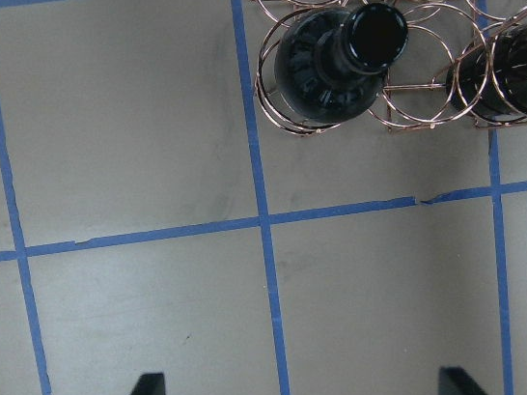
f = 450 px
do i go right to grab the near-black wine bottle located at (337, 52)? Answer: Yes
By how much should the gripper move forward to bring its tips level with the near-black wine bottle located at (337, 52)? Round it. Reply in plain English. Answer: In the gripper's forward direction, the gap from the tips to the near-black wine bottle located at (337, 52) measures 6 centimetres.
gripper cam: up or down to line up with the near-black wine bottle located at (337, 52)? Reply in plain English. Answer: In my own camera frame, to point at the near-black wine bottle located at (337, 52) I have to go up.
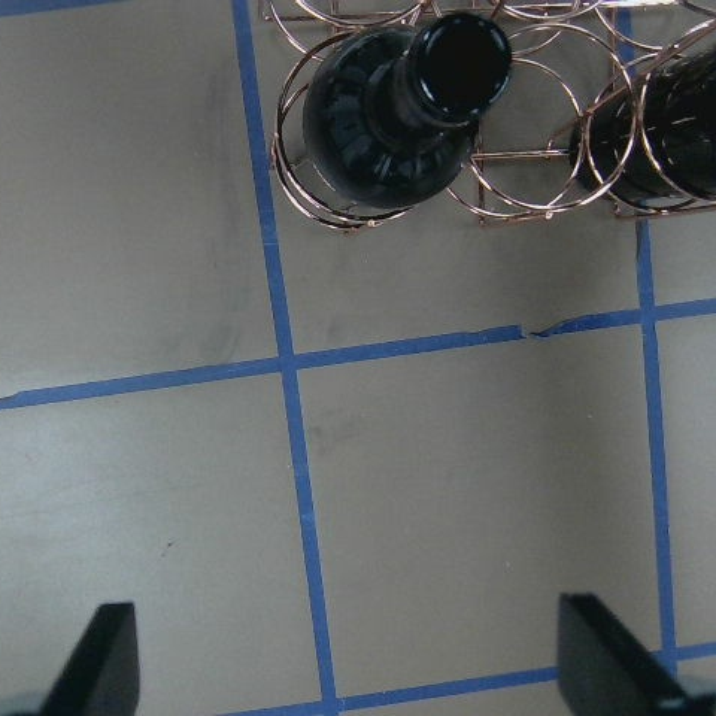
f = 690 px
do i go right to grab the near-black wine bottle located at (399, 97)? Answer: Yes
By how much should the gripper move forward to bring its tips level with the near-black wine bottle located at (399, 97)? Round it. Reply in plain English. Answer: In the gripper's forward direction, the gap from the tips to the near-black wine bottle located at (399, 97) measures 6 centimetres.
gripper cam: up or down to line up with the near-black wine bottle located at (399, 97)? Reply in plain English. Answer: In my own camera frame, to point at the near-black wine bottle located at (399, 97) I have to go up.
